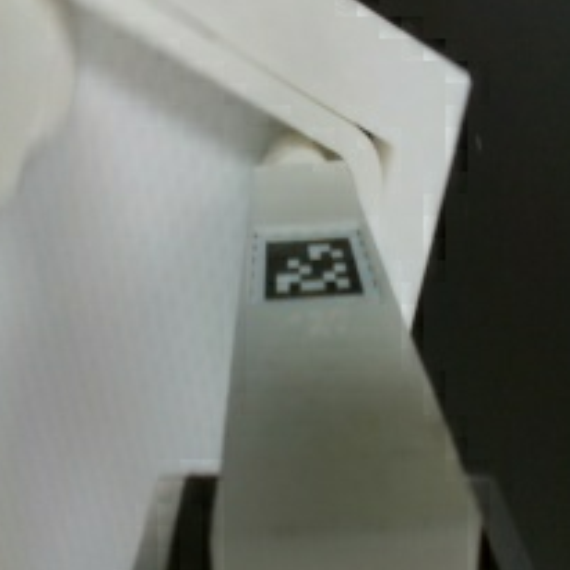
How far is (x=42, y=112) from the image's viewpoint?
145 mm

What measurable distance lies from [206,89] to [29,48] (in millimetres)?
59

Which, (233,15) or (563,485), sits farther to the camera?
(563,485)

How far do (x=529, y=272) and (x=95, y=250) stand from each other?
183 mm

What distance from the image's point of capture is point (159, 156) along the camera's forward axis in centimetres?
17.1

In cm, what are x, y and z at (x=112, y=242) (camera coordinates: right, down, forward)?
(-6.9, -1.0, 17.6)

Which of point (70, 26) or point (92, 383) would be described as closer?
point (70, 26)

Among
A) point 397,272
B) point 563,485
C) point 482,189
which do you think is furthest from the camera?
point 563,485

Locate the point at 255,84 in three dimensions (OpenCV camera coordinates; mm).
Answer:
(-9, -37, 143)

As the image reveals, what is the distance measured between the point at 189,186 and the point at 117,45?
0.038 m

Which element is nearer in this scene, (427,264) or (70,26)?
(70,26)

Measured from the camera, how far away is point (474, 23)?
170 mm

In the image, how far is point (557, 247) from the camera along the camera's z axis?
189mm

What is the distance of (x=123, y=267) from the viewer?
17.8 cm

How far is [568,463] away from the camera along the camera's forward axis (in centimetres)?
20.9

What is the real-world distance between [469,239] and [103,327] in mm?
155

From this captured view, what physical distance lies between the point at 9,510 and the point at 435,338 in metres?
0.191

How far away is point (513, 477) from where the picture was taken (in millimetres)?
208

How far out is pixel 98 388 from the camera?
0.186 meters

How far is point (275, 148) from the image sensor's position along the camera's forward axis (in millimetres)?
163

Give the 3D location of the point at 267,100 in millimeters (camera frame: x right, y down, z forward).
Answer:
(-6, -34, 144)

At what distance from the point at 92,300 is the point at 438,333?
0.147 meters

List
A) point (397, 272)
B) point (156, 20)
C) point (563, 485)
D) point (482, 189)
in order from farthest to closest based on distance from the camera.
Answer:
point (563, 485), point (482, 189), point (397, 272), point (156, 20)
